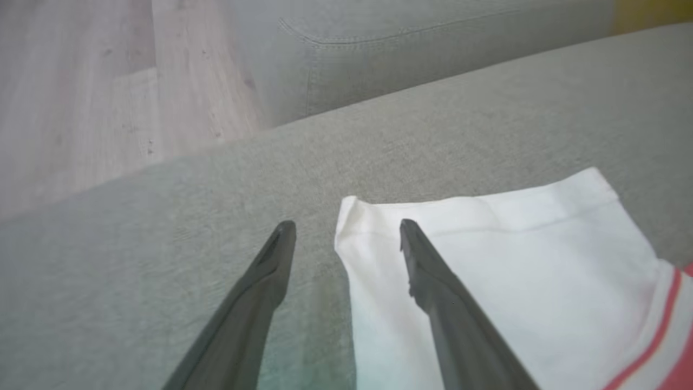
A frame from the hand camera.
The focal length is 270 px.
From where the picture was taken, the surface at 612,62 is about 216 mm away.
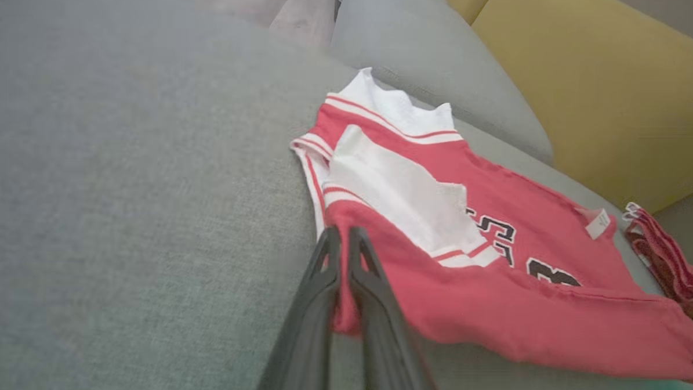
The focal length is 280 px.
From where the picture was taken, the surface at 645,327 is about 248 mm away.
